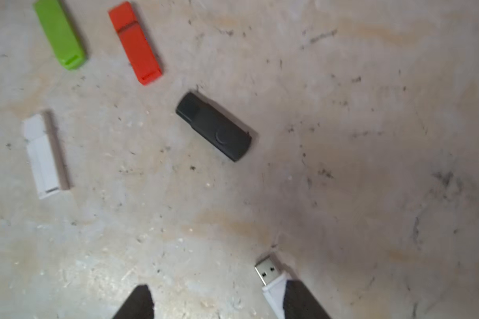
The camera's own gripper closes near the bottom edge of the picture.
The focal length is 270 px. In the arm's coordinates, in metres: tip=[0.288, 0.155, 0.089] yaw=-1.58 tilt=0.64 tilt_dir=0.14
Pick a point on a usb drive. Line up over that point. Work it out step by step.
Usb drive: at (270, 277)
Going straight down, the gripper lands at: (230, 260)
Error right in the image ≈ 0.024 m
Error up in the image ≈ -0.008 m
Image right, in the arm's axes = (cos(yaw), sin(yaw)) = (cos(-1.58), sin(-1.58)) = (-0.009, -1.000)
Image up, in the arm's axes = (-sin(yaw), cos(yaw)) = (1.000, -0.009)
Move = error right × image right + error up × image up = 0.024 × (-0.009, -1.000) + (-0.008) × (1.000, -0.009) = (-0.008, -0.024) m
Goal = tip + move = (0.288, 0.155) + (-0.008, -0.024) = (0.280, 0.131) m
Distance to move = √((-0.008)² + (-0.024)²) = 0.025 m
Lined up before the move (within 0.02 m)? 0.025 ≥ 0.02, so no
